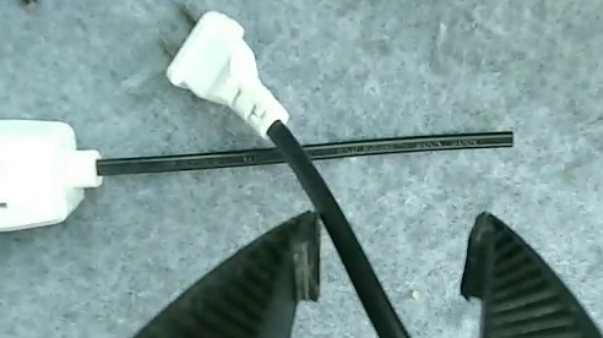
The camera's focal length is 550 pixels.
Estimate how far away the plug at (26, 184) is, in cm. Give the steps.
Actual size ≈ 3.1 cm
Edge pixels: (26, 120), (26, 228)
Size in pixels = 228 − 120 = 108 px
Distance = focal length × actual size / size in pixels = 550 × 3.1 / 108 = 15.8 cm
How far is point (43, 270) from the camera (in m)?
0.182
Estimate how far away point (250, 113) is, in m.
0.165
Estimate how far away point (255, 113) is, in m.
0.165
